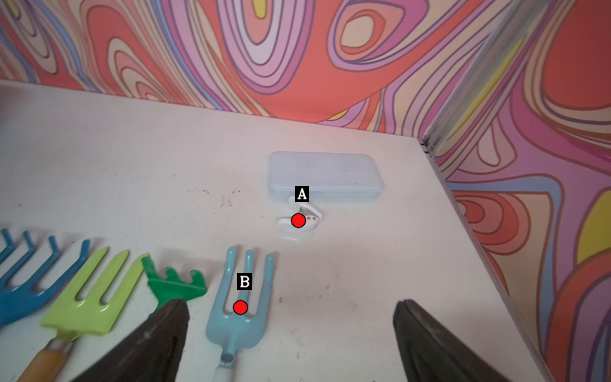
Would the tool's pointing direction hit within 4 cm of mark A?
no

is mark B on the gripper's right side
no

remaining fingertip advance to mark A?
20.5 cm along the approach axis.

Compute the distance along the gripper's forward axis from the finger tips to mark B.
10.5 cm along the approach axis.

